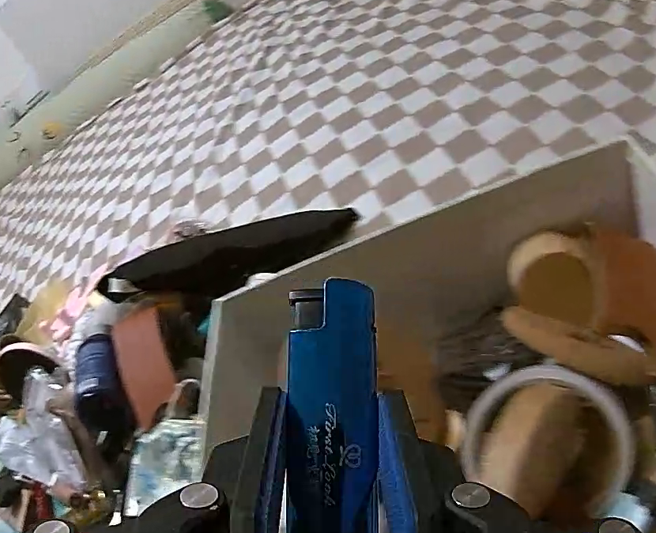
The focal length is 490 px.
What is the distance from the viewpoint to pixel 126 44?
42.43 inches

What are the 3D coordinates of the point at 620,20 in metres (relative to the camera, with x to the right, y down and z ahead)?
(0.340, -0.291, 0.447)

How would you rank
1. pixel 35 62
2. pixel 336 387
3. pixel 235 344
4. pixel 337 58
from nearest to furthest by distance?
pixel 336 387 < pixel 235 344 < pixel 337 58 < pixel 35 62

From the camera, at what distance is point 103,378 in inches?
14.08

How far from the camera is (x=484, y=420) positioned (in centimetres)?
23.3

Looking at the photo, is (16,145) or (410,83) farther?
(16,145)

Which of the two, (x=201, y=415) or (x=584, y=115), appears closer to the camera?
(x=201, y=415)

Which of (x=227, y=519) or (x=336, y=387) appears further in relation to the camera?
(x=336, y=387)

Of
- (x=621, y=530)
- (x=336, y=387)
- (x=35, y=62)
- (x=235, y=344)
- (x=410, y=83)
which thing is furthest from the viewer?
(x=35, y=62)

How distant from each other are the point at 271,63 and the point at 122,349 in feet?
1.857

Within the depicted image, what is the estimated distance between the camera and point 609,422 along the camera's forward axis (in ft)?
0.621

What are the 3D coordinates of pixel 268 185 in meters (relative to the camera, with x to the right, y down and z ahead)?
(-0.069, -0.094, 0.561)

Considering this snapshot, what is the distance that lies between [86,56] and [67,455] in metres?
1.128

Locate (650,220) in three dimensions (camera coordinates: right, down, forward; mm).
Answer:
(178, -27, 228)

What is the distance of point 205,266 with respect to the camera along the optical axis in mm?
422

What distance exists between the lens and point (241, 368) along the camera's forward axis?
0.287 metres

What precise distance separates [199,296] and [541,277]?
29.7 cm

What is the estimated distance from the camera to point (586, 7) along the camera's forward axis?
0.490 metres

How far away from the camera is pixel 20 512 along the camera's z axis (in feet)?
1.253

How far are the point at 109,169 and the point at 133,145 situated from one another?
0.208 feet

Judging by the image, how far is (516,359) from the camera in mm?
227

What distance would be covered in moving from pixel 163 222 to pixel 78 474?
0.351 metres

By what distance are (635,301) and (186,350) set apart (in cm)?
34.6
